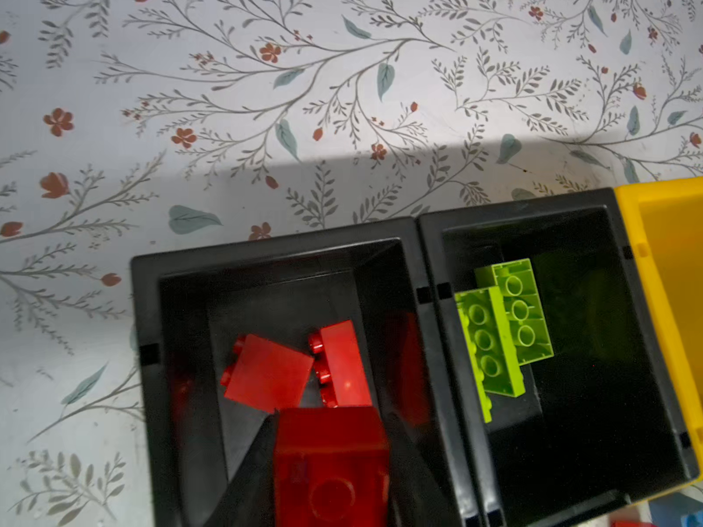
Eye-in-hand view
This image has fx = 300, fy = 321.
The distance between the camera and point (363,173) comes out to 22.2 centimeters.
Point (264,176) and point (363,173) are 7.2 centimeters apart.
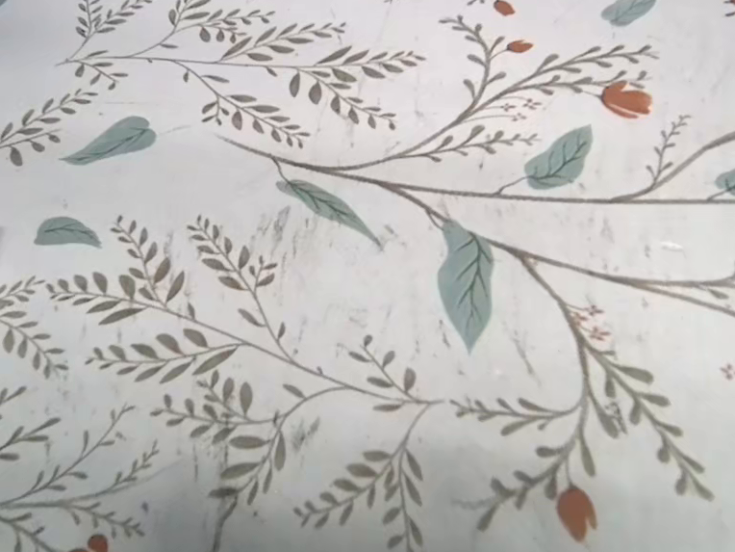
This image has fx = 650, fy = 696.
The distance between the camera and point (94,349) comes out to 17.4 centimeters.
Point (206,83) and point (635,25) are 15.8 centimeters apart.
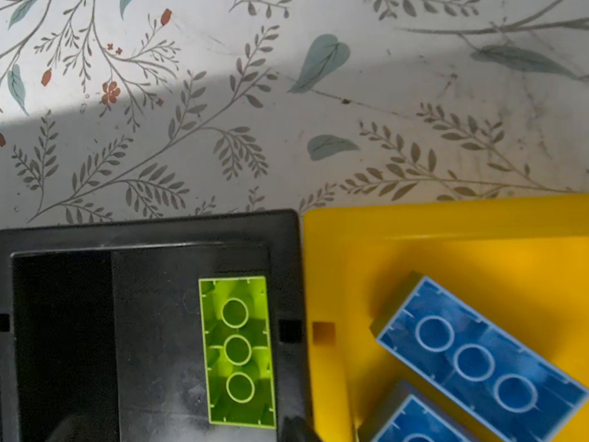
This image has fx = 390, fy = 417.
The distance between the camera and point (334,272) comes out to 12.1 centimeters.
Point (537,41) and point (295,434) are 18.6 centimeters apart.
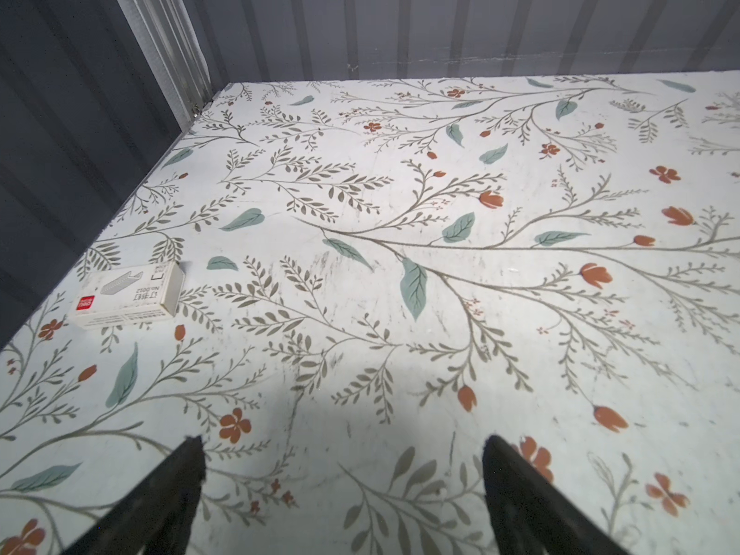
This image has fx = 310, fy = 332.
The distance between the camera and point (474,355) comes out to 15.8 centimeters.
Point (243,102) and point (28,167) are 19.4 centimeters apart.
